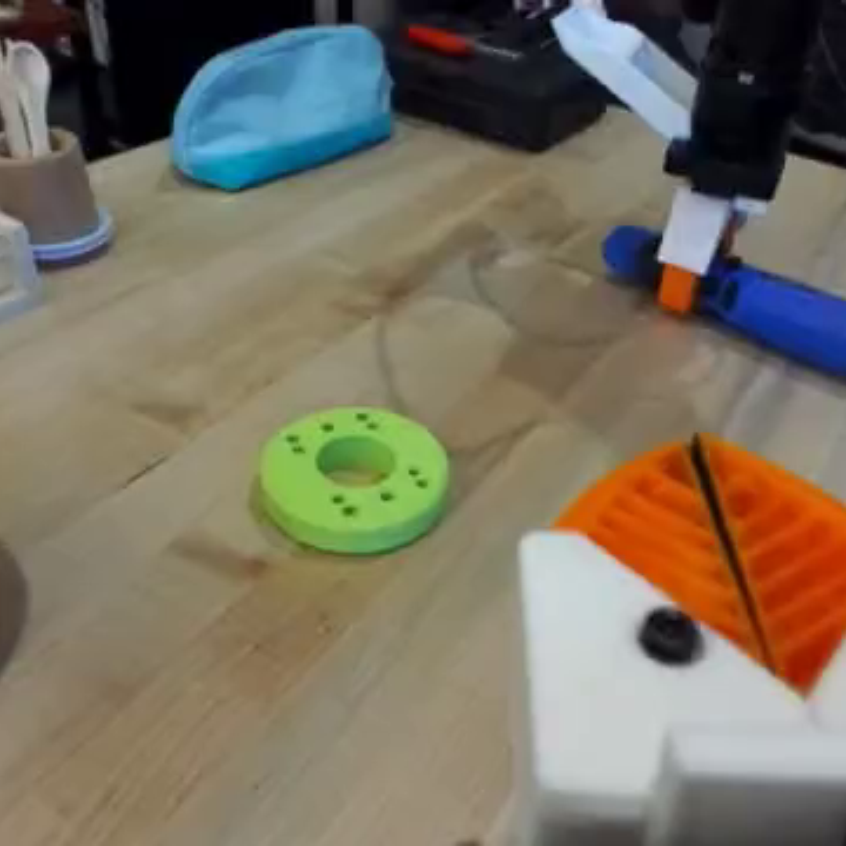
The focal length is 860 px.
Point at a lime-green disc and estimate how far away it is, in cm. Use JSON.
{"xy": [356, 459], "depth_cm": 42.4}
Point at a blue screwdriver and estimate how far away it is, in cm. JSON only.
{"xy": [795, 318], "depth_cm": 53.6}
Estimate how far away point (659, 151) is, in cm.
85.1
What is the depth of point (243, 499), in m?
0.404
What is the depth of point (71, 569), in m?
0.361
